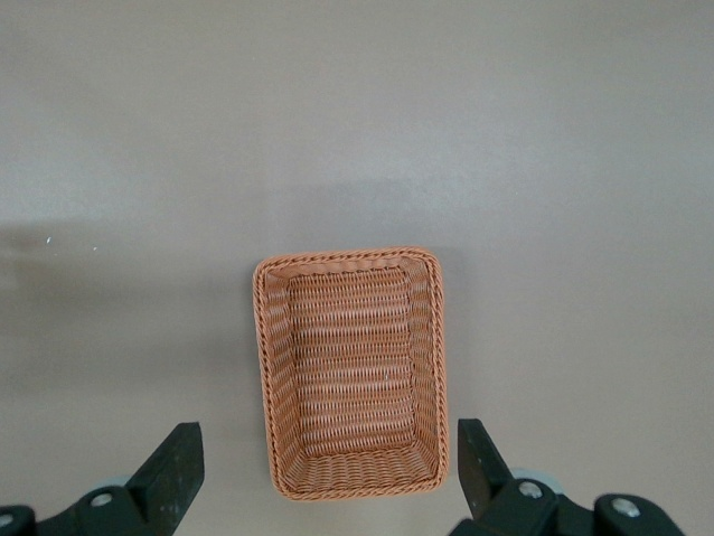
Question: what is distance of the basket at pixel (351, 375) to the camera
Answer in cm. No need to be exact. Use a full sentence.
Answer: The camera is separated from the basket at pixel (351, 375) by 63 cm.

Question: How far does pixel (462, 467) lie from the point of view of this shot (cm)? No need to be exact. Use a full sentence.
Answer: The camera is separated from pixel (462, 467) by 14 cm.

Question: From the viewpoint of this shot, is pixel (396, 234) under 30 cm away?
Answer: No

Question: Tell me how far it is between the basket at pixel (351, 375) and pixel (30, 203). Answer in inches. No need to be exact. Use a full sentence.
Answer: The straight-line distance between the basket at pixel (351, 375) and pixel (30, 203) is 21 in.

